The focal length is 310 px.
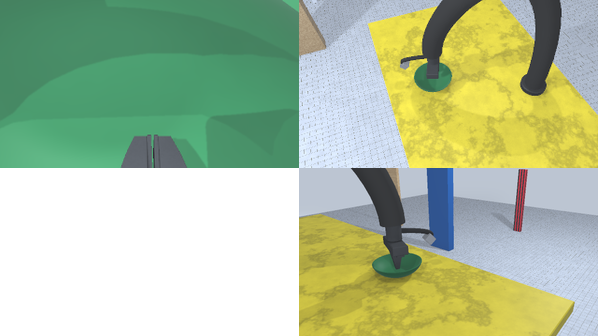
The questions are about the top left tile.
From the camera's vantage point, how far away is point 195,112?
0.121 metres

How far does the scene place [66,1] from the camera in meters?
0.083

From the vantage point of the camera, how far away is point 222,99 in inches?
4.47

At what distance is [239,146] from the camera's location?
121 millimetres

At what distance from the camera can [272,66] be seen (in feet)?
0.293

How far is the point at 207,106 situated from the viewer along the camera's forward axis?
119 mm

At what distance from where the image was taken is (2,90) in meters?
0.107

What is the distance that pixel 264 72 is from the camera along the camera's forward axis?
0.310ft

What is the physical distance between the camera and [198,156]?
132 millimetres

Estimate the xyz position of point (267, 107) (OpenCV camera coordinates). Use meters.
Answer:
(0.039, 0.008, 0.104)
